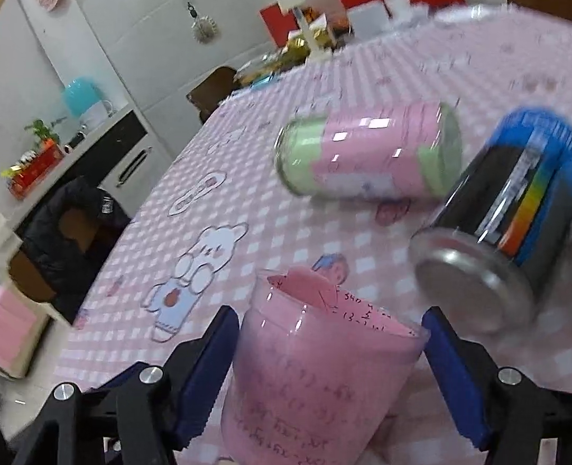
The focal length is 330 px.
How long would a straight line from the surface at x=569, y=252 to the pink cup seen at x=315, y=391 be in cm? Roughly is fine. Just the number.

16

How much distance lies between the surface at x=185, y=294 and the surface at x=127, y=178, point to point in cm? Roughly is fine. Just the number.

125

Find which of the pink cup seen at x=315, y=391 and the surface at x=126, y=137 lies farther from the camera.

surface at x=126, y=137

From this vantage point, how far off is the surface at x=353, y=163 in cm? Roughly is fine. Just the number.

21

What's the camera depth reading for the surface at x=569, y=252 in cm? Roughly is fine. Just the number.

13

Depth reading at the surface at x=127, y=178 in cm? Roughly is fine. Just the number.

132

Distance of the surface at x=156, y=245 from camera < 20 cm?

No

